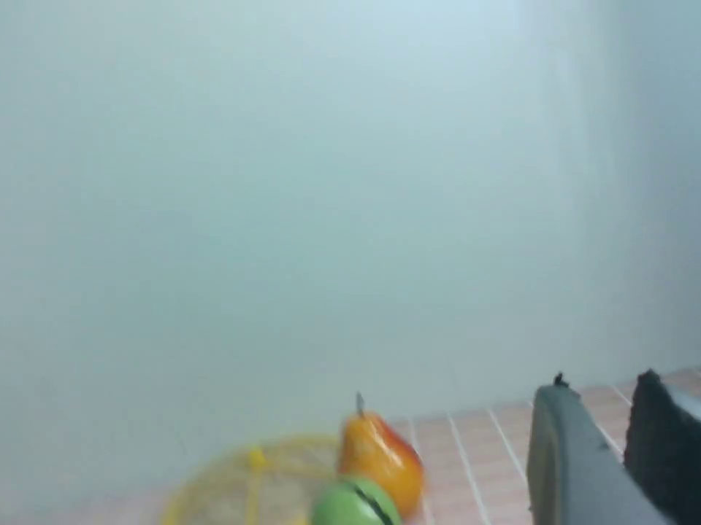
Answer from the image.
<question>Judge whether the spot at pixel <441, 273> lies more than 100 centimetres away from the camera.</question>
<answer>No.</answer>
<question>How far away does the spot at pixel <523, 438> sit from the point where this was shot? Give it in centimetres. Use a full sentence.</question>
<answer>The camera sees the spot at pixel <523, 438> at a depth of 69.7 centimetres.</answer>
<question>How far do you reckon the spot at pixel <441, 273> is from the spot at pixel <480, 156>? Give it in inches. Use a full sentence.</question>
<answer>The direct distance between the spot at pixel <441, 273> and the spot at pixel <480, 156> works out to 5.2 inches.</answer>
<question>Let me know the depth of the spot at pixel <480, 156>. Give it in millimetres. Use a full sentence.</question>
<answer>The camera sees the spot at pixel <480, 156> at a depth of 704 millimetres.</answer>
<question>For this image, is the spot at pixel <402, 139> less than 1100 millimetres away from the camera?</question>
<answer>Yes.</answer>
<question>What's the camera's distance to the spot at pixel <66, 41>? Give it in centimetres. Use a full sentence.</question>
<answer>The spot at pixel <66, 41> appears at a camera distance of 64.3 centimetres.</answer>
